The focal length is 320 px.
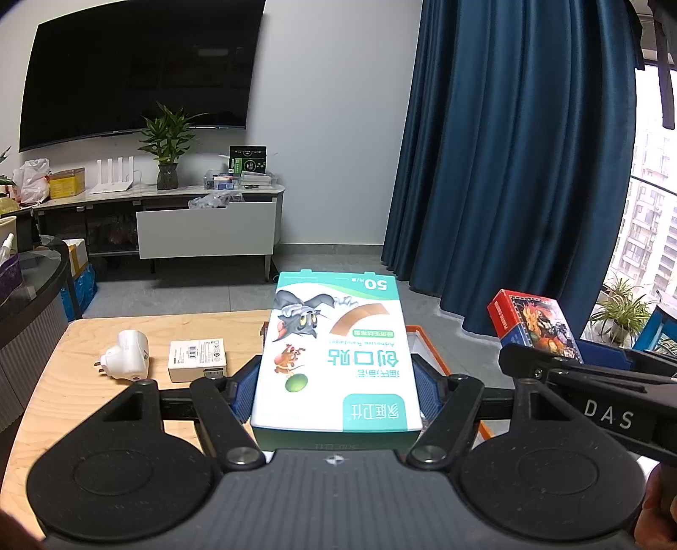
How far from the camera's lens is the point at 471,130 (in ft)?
4.168

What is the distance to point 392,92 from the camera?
1.612 metres

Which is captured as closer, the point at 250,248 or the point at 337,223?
the point at 250,248

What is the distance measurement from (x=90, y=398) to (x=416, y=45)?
220.2 cm

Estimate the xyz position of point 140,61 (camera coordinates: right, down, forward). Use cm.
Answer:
(-103.4, -119.9, 108.4)

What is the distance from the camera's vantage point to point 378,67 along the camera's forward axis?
1519 millimetres

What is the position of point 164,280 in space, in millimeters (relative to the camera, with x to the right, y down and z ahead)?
(-872, -46, 1431)

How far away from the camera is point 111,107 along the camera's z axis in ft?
3.736

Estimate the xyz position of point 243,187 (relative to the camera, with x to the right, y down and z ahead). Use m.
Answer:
(-0.445, -0.483, 1.401)

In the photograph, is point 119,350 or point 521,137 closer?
point 119,350

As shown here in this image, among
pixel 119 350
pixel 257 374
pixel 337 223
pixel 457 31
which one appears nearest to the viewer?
pixel 257 374

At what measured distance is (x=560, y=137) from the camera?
2.693 feet

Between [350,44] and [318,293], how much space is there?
1891mm

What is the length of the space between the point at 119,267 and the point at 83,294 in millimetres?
432

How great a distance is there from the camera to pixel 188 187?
137.5 centimetres

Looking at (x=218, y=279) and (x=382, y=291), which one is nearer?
(x=382, y=291)

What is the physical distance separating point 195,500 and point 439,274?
5.456 ft

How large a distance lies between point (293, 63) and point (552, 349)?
5.996 ft

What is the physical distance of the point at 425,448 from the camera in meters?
0.063

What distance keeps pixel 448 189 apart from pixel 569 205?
0.675 metres

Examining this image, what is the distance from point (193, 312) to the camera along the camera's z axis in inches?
48.24

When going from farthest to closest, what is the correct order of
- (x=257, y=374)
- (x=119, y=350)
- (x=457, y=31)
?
1. (x=457, y=31)
2. (x=119, y=350)
3. (x=257, y=374)

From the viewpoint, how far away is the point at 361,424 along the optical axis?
4.42 inches
